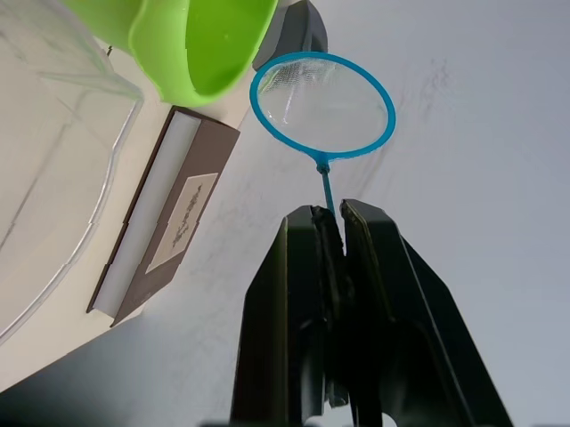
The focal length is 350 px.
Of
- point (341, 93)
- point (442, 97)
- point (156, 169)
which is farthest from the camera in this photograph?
point (442, 97)

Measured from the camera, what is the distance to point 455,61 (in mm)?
584

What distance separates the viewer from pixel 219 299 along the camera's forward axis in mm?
656

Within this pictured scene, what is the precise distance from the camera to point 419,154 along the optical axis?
592 millimetres

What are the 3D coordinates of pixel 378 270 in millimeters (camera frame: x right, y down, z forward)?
(17, 11, 62)

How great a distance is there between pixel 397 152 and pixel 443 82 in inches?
5.52

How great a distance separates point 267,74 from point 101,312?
448 millimetres

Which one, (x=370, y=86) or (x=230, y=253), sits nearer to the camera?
(x=370, y=86)

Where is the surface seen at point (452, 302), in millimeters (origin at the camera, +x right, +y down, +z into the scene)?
(30, 17, 63)

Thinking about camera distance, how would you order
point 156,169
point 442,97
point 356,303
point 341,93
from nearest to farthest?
point 356,303 < point 341,93 < point 156,169 < point 442,97

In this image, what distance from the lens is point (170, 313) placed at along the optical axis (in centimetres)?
67.2

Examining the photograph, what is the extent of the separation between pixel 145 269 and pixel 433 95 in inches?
21.05

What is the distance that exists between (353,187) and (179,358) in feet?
1.53

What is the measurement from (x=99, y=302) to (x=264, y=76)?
0.41m

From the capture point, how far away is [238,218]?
0.64 meters

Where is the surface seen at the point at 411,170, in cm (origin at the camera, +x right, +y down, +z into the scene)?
(21.5, -6.9, 59.5)

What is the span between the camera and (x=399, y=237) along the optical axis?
2.81 inches

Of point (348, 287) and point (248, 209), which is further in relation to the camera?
point (248, 209)

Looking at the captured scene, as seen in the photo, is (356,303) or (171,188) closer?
(356,303)

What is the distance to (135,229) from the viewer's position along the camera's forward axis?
421 millimetres

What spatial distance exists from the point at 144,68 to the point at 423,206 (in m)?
0.54

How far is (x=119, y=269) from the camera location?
0.44 metres

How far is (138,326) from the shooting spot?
68.2cm
